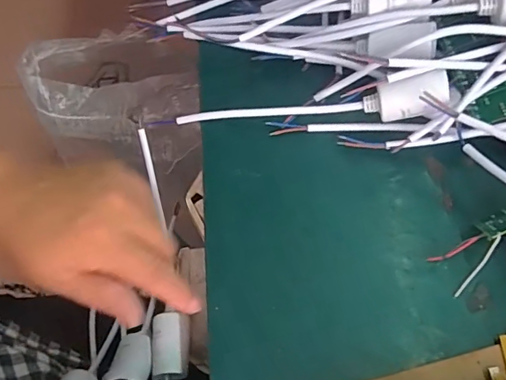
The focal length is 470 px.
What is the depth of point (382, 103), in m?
0.32
